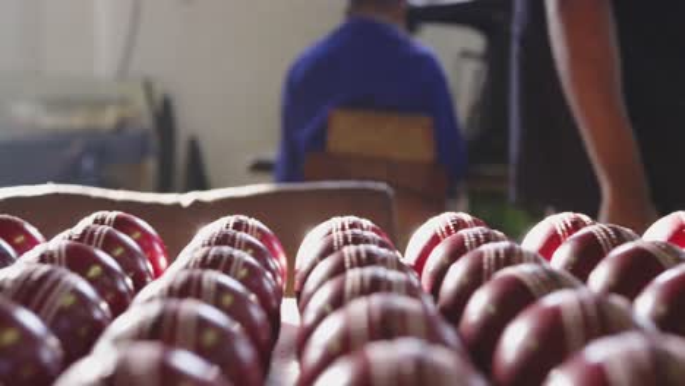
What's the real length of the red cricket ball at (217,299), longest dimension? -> Roughly 68 millimetres.
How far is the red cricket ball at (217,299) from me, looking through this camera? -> Roughly 793 millimetres.
